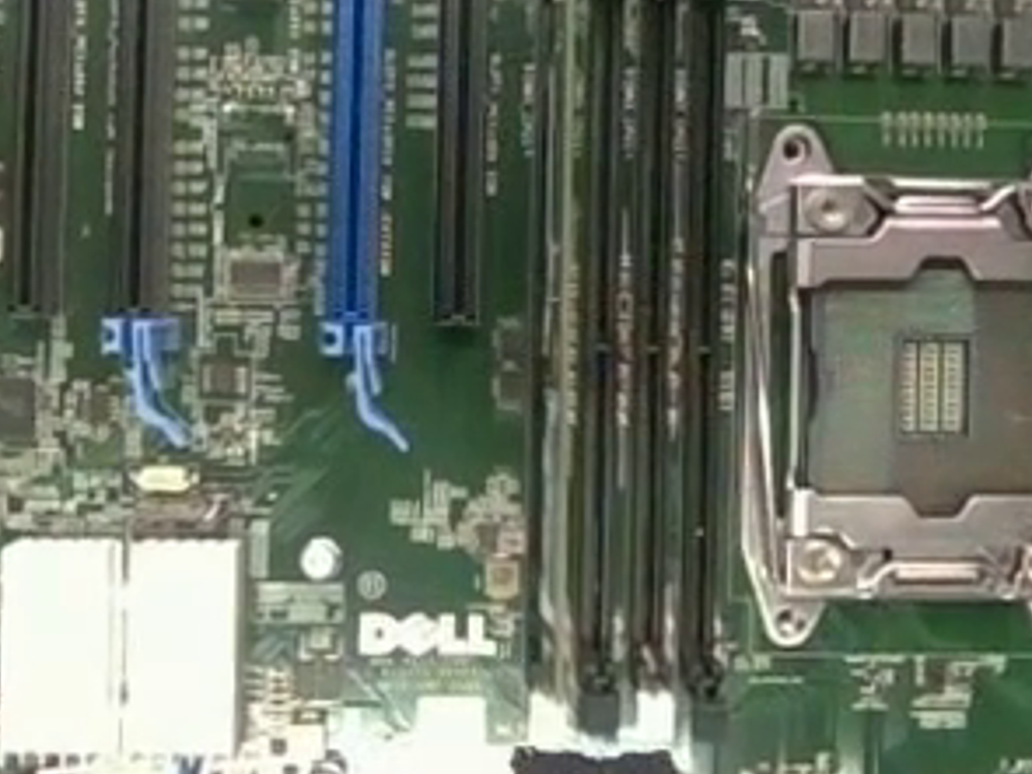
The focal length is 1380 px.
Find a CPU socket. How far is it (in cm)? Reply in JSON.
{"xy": [935, 436], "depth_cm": 27.9}
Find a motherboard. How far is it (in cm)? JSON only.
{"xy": [592, 201], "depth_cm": 27.7}
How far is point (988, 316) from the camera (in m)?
0.280
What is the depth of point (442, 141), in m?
0.276
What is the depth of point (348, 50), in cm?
26.8
